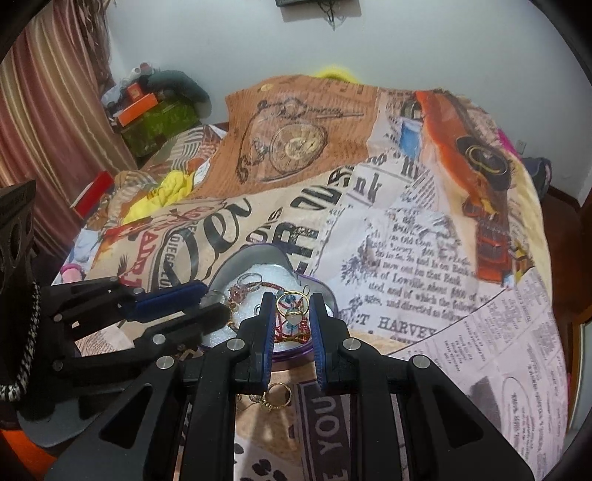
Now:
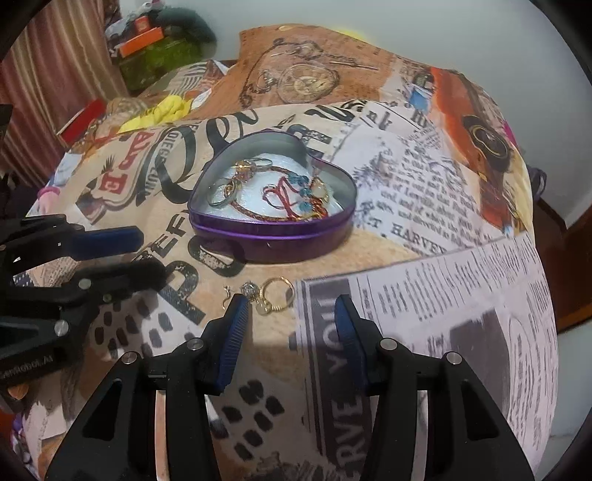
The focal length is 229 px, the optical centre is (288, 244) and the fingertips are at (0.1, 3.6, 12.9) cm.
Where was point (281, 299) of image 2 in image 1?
[281, 400]
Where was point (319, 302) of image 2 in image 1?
[313, 400]
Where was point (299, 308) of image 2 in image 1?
[296, 406]
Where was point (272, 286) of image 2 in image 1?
[273, 390]
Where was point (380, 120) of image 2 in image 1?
[369, 187]
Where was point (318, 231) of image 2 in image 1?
[303, 351]
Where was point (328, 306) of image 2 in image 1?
[320, 402]
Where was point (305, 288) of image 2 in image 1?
[300, 390]
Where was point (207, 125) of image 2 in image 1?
[204, 224]
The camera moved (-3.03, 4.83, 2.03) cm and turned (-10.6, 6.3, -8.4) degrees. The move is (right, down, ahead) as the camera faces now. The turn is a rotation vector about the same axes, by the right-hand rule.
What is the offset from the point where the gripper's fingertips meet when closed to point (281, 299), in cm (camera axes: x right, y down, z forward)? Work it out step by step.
In image 1: (281, 400)
Lens distortion: too large to triangulate
Depth by eye ~ 12.8 cm
Right of the camera = (x - centre x) * depth / focal length = (281 - 288) * 12.8 / 229 = -0.4 cm
Down from the camera = (y - centre y) * depth / focal length = (299 - 244) * 12.8 / 229 = 3.1 cm
Offset = (right, down, depth) - fingertips = (-0.4, 3.1, 12.8) - (0.1, 3.6, 12.9) = (-0.5, -0.5, -0.1) cm
Between the fingers? yes
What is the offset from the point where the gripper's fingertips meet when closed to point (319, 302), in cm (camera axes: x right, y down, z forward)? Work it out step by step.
In image 1: (313, 400)
Lens distortion: large, but it mostly cancels out here
Without the rotation = (313, 400) rotated by (10.6, -6.3, 8.4) degrees = (269, 344)
Disparity in x = 269 - 319 = -50 px
Pixels from centre = 269 - 288 = -19 px
Depth = (focal length * move right - pixels from centre * move ahead) / disparity = (229 * (-3.03) - (-19) * 2.03) / (-50) = (-693.87 - (-38.57)) / (-50) = -655.3 / (-50) = 13.1 cm
Right of the camera = (x - centre x) * depth / focal length = (319 - 288) * 13.1 / 229 = 1.8 cm
Down from the camera = (y - centre y) * depth / focal length = (302 - 244) * 13.1 / 229 = 3.3 cm
Offset = (right, down, depth) - fingertips = (1.8, 3.3, 13.1) - (0.1, 3.6, 12.9) = (1.7, -0.3, 0.2) cm
Between the fingers? yes
